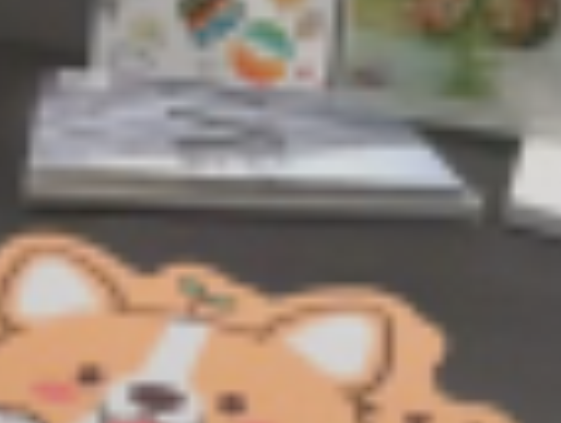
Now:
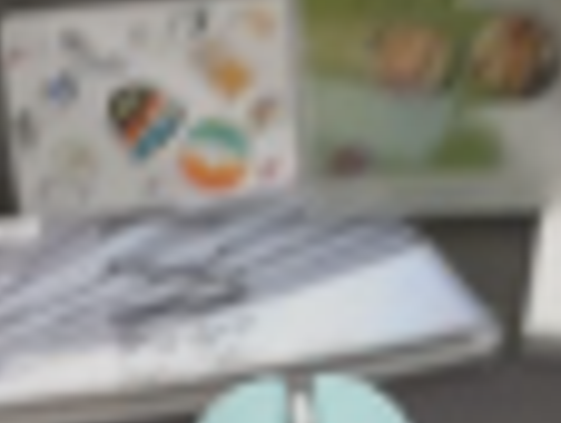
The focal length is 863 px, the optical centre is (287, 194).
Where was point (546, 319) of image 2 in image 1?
[521, 197]
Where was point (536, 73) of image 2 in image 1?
[535, 27]
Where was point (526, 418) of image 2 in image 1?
[500, 259]
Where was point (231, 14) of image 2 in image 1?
out of view
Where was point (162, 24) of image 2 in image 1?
out of view
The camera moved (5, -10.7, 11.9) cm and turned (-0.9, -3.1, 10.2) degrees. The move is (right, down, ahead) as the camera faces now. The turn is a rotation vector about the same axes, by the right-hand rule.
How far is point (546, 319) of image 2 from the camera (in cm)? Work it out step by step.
Match in image 1: (521, 197)
Lens distortion: too large to triangulate
Depth ≈ 45.3 cm
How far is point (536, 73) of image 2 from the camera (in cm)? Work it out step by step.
Match in image 1: (535, 27)
Lens distortion: too large to triangulate
Depth ≈ 55.5 cm
